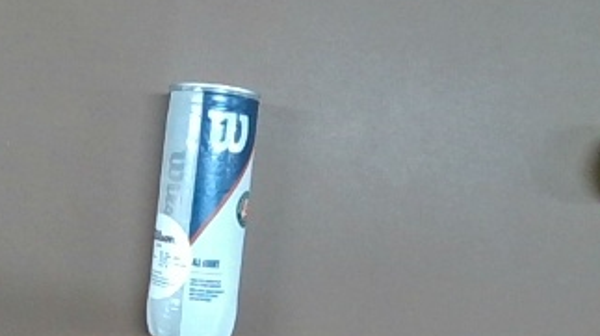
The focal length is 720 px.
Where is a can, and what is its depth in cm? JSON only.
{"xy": [205, 180], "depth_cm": 56.1}
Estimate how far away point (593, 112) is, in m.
0.615
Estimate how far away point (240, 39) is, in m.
0.617
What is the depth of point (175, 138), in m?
0.572
